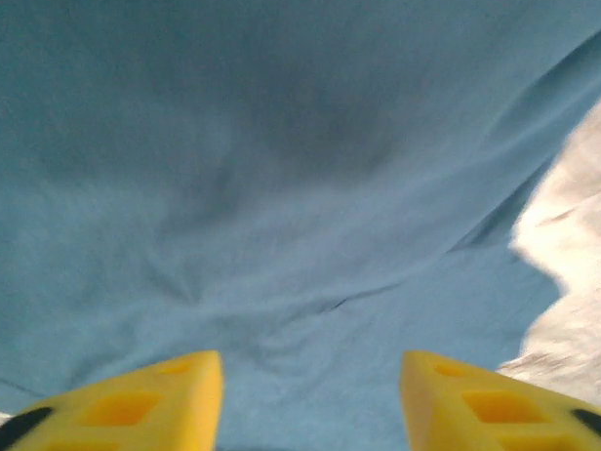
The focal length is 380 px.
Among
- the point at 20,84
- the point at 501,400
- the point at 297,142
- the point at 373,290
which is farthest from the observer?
the point at 373,290

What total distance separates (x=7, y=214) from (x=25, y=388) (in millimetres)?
82

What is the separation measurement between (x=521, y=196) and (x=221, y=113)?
164 mm

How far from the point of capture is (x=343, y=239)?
0.182 meters

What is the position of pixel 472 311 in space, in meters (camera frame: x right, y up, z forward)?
(0.106, -0.053, 0.233)

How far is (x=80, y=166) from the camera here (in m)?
0.135

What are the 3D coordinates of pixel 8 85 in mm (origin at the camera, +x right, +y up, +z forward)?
(-91, 44, 119)

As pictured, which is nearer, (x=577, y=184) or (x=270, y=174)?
(x=270, y=174)

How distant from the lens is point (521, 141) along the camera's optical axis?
0.189m

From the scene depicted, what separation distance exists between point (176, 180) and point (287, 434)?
0.171 metres

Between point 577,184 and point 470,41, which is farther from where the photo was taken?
point 577,184

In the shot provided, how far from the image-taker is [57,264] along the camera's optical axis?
147mm

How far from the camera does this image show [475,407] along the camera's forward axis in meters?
0.070

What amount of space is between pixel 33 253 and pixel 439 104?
174 millimetres

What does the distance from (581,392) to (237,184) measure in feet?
1.162

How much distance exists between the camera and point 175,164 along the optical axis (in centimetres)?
14.4

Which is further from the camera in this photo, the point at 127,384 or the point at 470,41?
the point at 470,41

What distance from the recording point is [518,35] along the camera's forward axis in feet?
0.537

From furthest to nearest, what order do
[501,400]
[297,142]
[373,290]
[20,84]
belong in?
[373,290] > [297,142] > [20,84] > [501,400]

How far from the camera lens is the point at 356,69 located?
14.9cm

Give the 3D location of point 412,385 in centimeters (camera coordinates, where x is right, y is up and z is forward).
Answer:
(2.5, -3.5, 8.4)

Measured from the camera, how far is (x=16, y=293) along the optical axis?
0.147 m

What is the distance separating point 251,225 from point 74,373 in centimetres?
10.3
